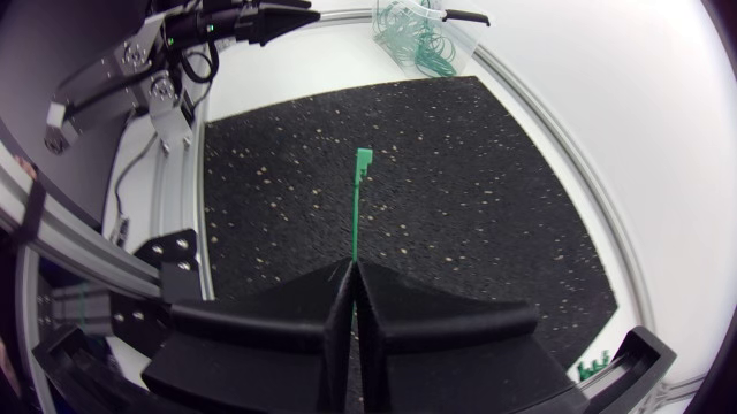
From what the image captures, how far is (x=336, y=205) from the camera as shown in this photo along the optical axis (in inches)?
13.18

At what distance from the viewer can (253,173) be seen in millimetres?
352

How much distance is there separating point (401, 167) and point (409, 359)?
349 millimetres

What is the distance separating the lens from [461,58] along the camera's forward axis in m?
0.487

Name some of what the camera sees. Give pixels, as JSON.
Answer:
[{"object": "green cable tie", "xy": [364, 159]}]

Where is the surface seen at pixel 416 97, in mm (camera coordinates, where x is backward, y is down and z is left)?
(-462, -183, -110)

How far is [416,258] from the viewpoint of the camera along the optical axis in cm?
30.6

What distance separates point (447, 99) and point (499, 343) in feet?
1.655

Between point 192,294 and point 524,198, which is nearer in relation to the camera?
point 192,294

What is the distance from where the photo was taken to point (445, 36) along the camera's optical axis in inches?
17.27

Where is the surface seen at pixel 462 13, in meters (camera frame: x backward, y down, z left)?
(-0.356, -0.321, -0.186)

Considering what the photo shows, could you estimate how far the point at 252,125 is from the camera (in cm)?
40.0

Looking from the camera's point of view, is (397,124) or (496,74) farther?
(496,74)

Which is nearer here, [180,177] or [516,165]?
[180,177]

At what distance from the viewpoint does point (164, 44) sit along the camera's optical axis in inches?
8.30

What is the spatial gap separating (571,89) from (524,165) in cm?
25.1

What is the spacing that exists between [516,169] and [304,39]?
1.912ft

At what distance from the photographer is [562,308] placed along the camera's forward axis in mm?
272
